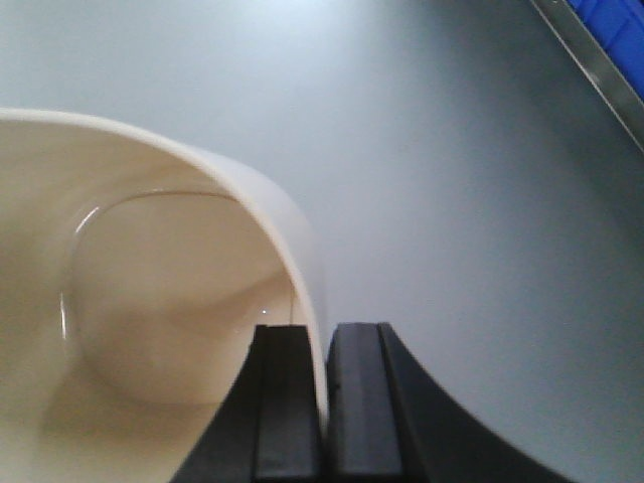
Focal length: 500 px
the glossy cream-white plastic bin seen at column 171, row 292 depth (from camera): 7 inches
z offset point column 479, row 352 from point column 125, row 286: 34 inches
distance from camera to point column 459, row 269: 44 inches
